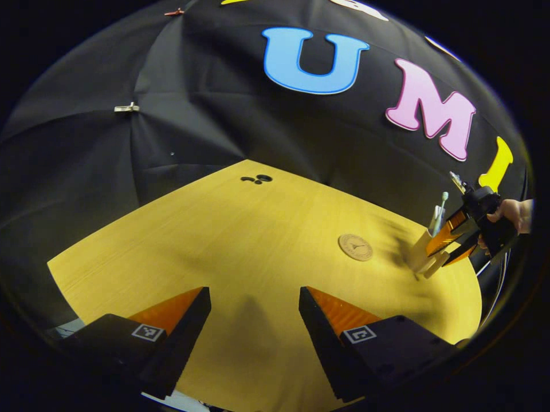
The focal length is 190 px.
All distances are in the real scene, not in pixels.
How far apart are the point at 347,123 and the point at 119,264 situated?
688mm

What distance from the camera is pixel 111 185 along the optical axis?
470 mm

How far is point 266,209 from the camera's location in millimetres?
440

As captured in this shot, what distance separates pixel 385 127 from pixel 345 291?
0.53 m

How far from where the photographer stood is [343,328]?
0.08 metres

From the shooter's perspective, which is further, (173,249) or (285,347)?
(173,249)

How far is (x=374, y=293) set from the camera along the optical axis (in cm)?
26.8

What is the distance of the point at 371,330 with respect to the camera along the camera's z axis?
6.7 centimetres

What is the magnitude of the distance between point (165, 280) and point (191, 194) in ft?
0.88

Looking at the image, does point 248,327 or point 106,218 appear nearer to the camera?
point 248,327

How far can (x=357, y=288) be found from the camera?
27.7 cm

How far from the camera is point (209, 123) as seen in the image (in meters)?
0.61

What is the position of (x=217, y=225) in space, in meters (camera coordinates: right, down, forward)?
(-0.113, 0.044, 0.346)

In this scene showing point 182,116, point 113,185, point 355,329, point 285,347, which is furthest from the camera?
point 182,116

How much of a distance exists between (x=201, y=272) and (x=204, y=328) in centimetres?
10.0

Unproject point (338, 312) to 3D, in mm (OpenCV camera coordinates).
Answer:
(46, 82, 100)

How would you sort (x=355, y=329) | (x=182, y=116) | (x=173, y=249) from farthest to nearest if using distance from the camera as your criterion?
1. (x=182, y=116)
2. (x=173, y=249)
3. (x=355, y=329)

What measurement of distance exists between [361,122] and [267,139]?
0.34 metres

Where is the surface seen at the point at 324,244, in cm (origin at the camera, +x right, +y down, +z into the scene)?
(10.6, 9.1, 37.0)

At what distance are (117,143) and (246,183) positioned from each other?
51.5 cm

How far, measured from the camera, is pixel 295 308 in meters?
0.22

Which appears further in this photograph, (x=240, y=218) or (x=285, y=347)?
(x=240, y=218)

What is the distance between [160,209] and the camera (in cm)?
34.3
